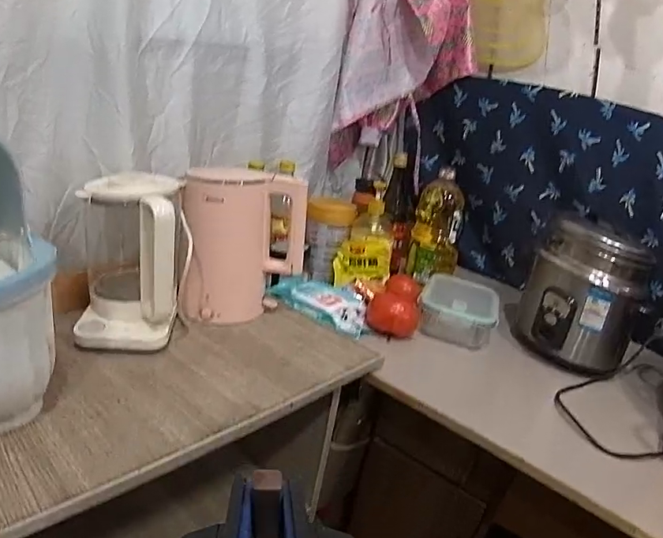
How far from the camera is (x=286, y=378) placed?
2.069 feet

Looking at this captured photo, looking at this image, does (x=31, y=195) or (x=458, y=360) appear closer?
(x=31, y=195)

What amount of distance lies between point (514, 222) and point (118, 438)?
1.045m

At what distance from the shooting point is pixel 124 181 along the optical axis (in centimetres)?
63.2

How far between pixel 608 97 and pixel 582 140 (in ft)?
0.566

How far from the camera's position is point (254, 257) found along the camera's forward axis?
746 millimetres

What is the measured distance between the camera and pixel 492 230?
4.052 ft

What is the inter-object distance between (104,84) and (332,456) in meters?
0.795

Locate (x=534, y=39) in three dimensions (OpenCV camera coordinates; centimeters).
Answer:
(54.2, -62.2, 110.4)

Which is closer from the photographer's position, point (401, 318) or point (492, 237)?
point (401, 318)

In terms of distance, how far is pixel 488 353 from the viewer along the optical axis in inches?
33.40

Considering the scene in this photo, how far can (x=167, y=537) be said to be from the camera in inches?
28.03

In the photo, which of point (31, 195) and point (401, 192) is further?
point (401, 192)

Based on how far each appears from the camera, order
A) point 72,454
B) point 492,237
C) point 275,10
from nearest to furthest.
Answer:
1. point 72,454
2. point 275,10
3. point 492,237

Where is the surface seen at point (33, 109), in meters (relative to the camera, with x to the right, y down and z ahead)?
(-0.409, -0.252, 0.578)

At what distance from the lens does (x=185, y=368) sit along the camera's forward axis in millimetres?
614

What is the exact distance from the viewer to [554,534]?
0.627 metres

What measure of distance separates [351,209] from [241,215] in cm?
31.5

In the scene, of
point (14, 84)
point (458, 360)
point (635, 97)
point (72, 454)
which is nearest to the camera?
point (72, 454)

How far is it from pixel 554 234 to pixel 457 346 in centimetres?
28.1

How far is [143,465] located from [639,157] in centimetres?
110.4

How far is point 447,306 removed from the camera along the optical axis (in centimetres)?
85.2

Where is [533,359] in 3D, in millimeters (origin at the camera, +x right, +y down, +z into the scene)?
(387, 154, 856)
